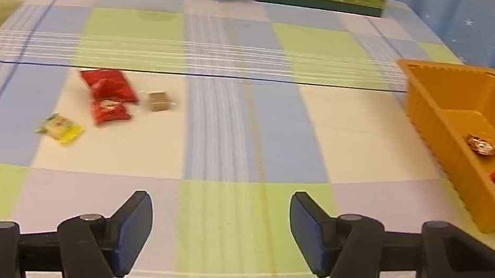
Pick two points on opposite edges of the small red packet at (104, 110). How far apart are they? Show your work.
Physical size: about 3.5 cm
Opposite edges: (92, 113), (125, 107)
Size in the image = sqrt((125 - 92)^2 + (113 - 107)^2) = 34 px
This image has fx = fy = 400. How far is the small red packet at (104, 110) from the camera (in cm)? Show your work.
Distance = focal length * physical size / size in the image = 400 * 3.5 / 34 = 41.2 cm
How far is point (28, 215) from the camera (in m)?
0.302
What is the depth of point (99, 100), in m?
0.415
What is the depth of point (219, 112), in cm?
45.3
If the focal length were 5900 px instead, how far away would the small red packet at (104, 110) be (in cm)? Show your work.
Distance = focal length * physical size / size in the image = 5900 * 3.5 / 34 = 607.4 cm
